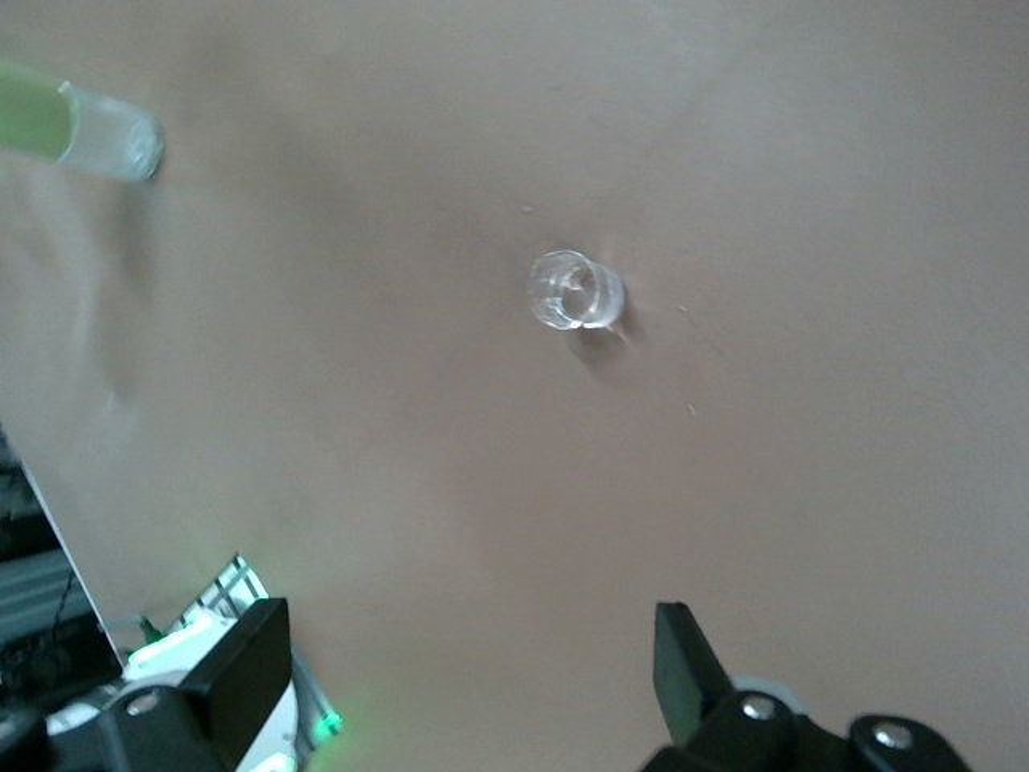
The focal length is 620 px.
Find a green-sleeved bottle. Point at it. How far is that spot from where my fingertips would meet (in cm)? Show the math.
Where the fingertips would meet: pixel (477, 615), depth ≈ 16.4 cm
Green-sleeved bottle: pixel (89, 132), depth ≈ 58.3 cm
Forward = object depth - fingertip depth = 58.3 - 16.4 = 41.9 cm
Right of the fingertips ≈ -39.6 cm
Down from the fingertips ≈ -30.2 cm
Total distance = √(forward² + right² + down²) = √(41.9² + (-39.6)² + (-30.2)²) = 65.1 cm
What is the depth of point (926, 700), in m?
0.361
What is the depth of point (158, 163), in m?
0.646
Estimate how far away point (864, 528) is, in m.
0.370
